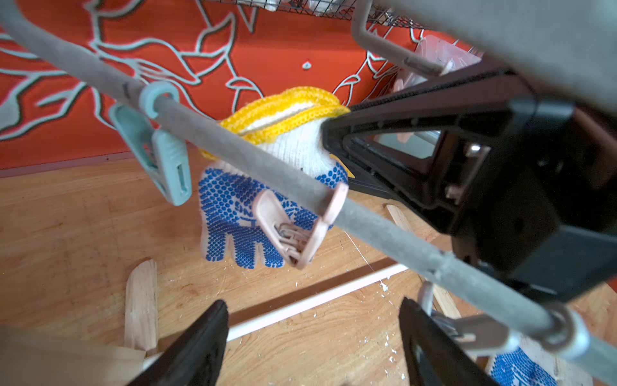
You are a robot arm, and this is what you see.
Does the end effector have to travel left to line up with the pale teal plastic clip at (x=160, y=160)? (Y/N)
Y
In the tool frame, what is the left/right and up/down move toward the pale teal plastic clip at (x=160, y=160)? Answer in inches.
Left 2.6 inches / up 2.2 inches
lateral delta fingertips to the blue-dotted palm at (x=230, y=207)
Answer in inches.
Left 2.0 inches
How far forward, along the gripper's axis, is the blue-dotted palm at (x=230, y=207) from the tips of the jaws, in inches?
2.0 inches
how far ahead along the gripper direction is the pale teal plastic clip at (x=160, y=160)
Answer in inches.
1.1 inches
